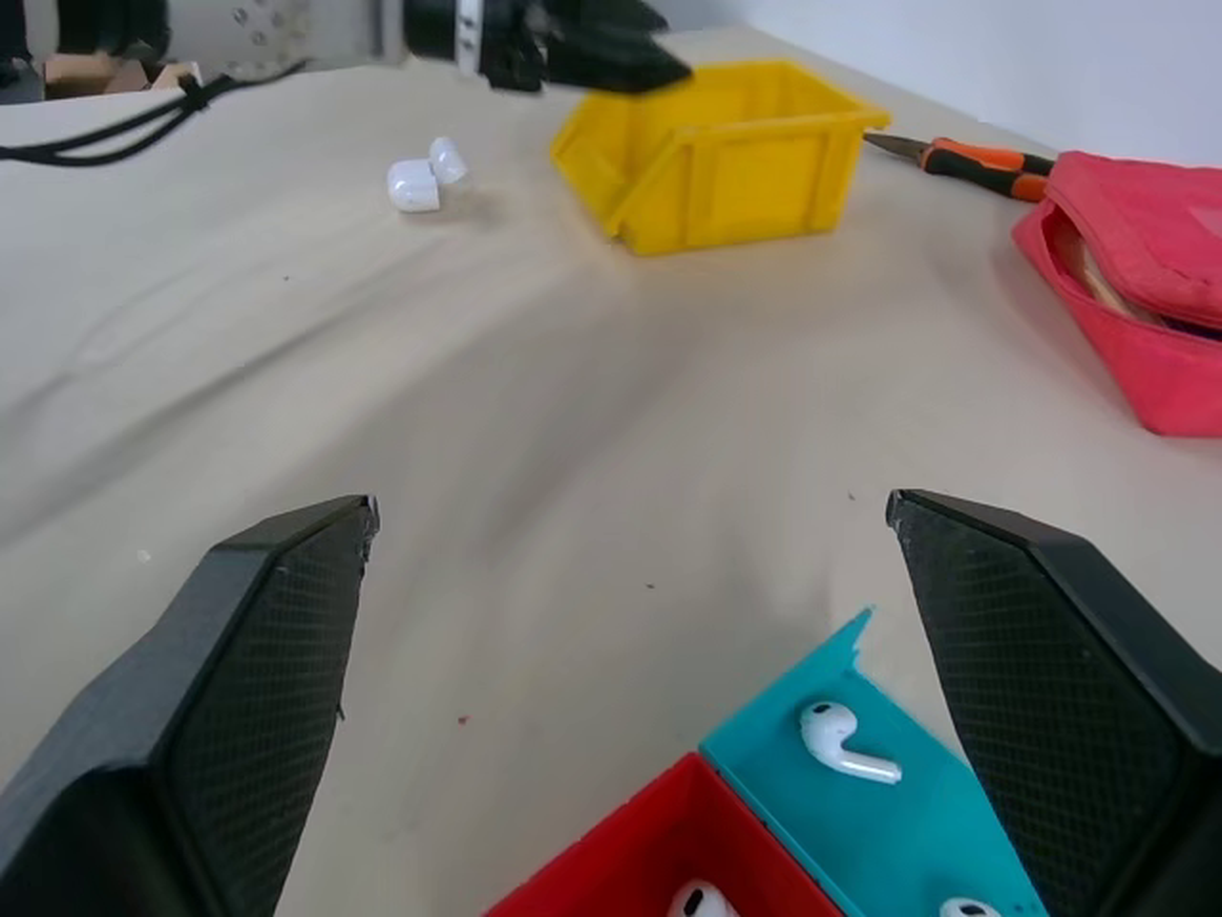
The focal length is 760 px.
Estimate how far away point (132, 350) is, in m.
0.385
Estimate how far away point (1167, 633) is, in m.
0.064
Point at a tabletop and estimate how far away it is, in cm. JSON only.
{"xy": [478, 440], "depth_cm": 33.5}
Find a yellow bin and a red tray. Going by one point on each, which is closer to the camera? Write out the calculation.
Yellow bin: pixel (715, 176), depth: about 45.1 cm
Red tray: pixel (631, 860), depth: about 19.6 cm
Comparison: 19.6 < 45.1
Closer: red tray
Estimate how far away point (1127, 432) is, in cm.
35.0
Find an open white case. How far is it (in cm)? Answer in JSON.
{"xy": [424, 176], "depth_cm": 49.3}
